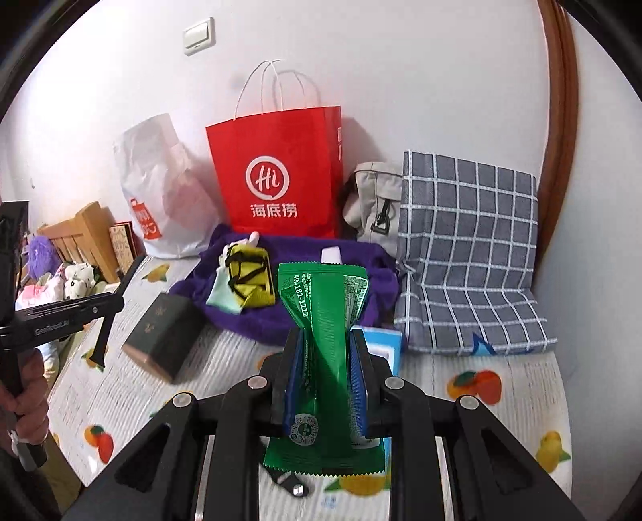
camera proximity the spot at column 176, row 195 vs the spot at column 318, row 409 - The spot at column 318, row 409.
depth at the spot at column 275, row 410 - 6.5 cm.
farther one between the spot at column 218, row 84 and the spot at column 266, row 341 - The spot at column 218, row 84.
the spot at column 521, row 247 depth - 33.0 cm.
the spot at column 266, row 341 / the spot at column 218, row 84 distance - 55.0 cm.
